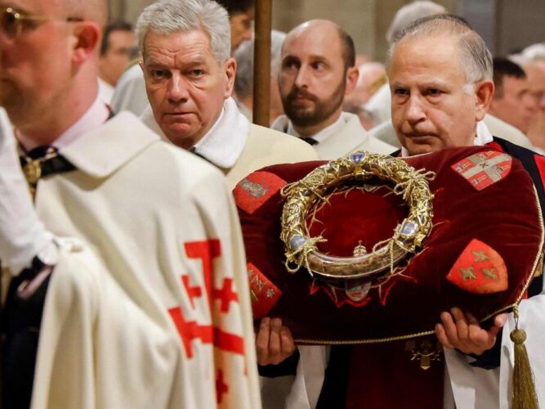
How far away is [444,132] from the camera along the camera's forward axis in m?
6.92

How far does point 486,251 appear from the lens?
5.91m

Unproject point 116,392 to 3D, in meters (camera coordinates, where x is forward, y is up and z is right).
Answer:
(4.92, -0.42, -0.35)

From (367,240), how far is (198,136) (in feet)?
3.17

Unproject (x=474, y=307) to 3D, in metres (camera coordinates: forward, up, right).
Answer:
(5.91, -0.27, 0.54)

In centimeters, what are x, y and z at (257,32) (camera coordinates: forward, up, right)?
(750, 58, -5)

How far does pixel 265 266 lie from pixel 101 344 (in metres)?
1.36

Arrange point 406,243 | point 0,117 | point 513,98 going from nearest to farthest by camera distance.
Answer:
point 0,117
point 406,243
point 513,98

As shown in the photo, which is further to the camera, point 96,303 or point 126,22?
point 126,22

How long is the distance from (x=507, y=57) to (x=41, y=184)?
9.60 meters

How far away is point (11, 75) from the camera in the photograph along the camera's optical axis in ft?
16.2

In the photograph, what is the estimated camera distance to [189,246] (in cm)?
509

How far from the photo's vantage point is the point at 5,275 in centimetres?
500

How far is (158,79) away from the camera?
266 inches

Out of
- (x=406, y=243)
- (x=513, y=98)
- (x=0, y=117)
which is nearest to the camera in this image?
(x=0, y=117)

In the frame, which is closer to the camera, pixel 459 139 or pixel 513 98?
pixel 459 139

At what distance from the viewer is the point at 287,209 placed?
6.25 metres

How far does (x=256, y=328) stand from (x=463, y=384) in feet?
2.03

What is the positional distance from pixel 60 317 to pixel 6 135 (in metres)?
0.48

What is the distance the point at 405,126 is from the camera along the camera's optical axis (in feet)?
22.7

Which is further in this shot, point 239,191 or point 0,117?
point 239,191

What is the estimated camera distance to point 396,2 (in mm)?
20570

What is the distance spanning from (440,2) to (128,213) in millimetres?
15767
